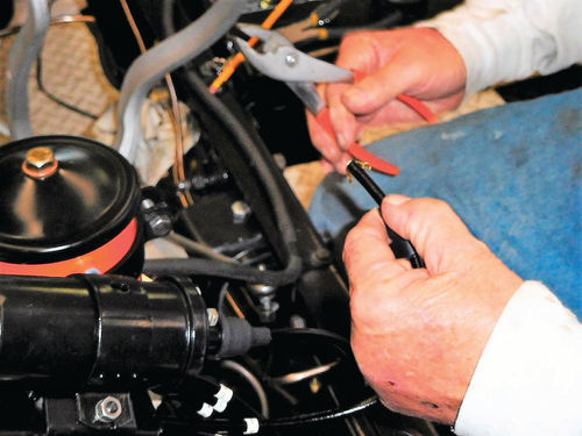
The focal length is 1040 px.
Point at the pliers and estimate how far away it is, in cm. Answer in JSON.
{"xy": [307, 78], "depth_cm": 95.5}
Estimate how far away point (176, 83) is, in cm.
104.2
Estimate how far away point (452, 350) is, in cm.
73.6
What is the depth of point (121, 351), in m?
0.617
